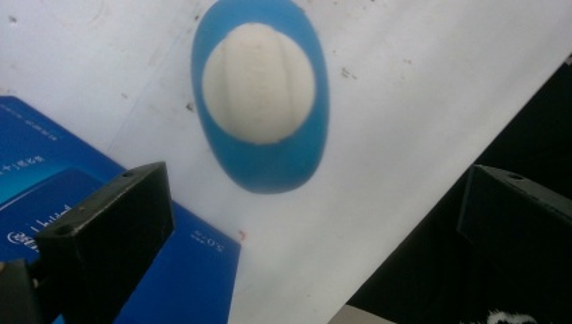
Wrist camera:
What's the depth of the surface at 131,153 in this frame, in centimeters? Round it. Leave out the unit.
27
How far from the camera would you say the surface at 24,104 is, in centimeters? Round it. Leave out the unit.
25
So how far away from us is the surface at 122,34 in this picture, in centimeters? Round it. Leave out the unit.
25
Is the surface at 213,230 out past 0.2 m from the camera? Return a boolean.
True
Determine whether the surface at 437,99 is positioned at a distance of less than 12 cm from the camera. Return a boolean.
False
